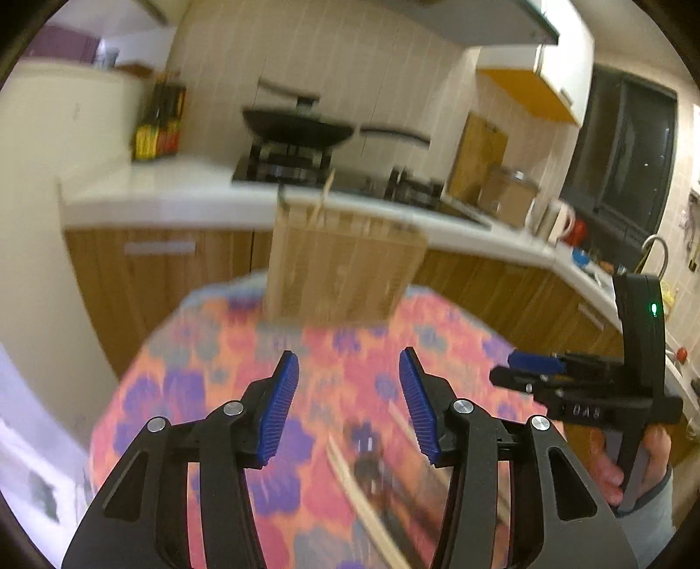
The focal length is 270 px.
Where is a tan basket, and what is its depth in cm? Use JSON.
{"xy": [339, 265], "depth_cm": 30.0}
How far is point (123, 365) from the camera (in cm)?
47.5
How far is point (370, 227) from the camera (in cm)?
35.7
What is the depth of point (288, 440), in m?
0.213
